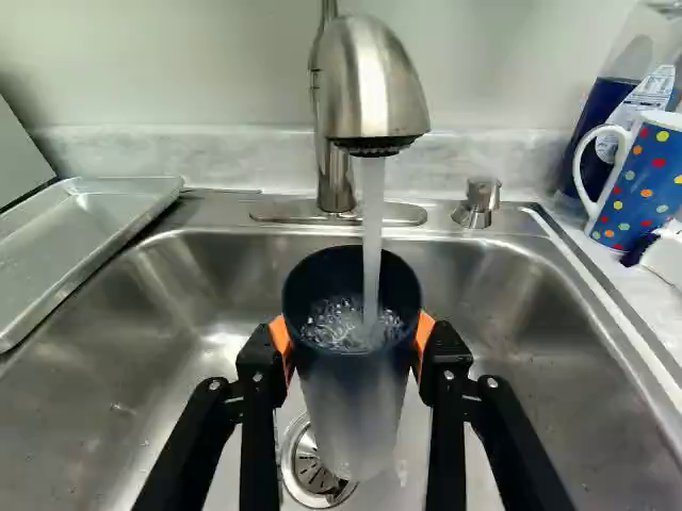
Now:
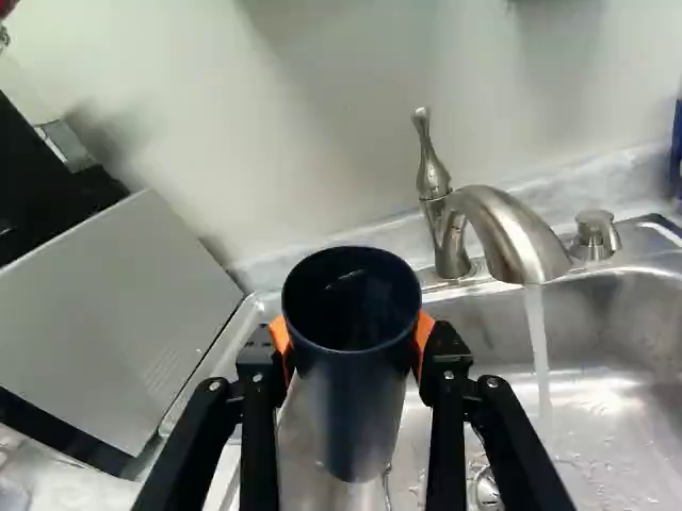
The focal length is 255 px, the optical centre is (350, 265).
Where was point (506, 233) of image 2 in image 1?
[352, 63]
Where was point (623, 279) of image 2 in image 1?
[487, 253]
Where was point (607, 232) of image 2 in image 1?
[490, 197]
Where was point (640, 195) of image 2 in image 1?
[530, 183]
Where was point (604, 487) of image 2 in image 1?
[417, 449]
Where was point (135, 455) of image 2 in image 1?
out of view
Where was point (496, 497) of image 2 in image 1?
[314, 452]
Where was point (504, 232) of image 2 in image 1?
[350, 61]
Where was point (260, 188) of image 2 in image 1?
[97, 15]
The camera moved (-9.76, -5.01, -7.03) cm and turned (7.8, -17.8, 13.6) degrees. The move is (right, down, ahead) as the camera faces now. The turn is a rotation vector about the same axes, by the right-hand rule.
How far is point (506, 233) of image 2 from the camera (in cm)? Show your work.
Same point in image 1: (352, 63)
Lens distortion: small
Without the rotation = (352, 63) rotated by (-7.8, 17.8, -13.6) degrees = (388, 106)
Parallax in y = 106 − 233 = -127 px
Pixels from centre = 106 − 265 = -159 px
Depth = (focal length × move down − pixels from centre × move ahead) ÷ parallax = (255 × (-5.01) − (-159) × (-7.03)) ÷ (-127) = (-1277.55 − 1117.77) ÷ (-127) = -2395.32 ÷ (-127) = 18.9 cm
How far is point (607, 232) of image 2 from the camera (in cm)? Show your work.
Same point in image 1: (490, 197)
Lens distortion: small
Without the rotation = (490, 197) rotated by (-7.8, 17.8, -13.6) degrees = (586, 173)
Parallax in y = 173 − 232 = -59 px
Pixels from centre = 173 − 265 = -92 px
Depth = (focal length × move down − pixels from centre × move ahead) ÷ parallax = (255 × (-5.01) − (-92) × (-7.03)) ÷ (-59) = (-1277.55 − 646.76) ÷ (-59) = -1924.31 ÷ (-59) = 32.6 cm
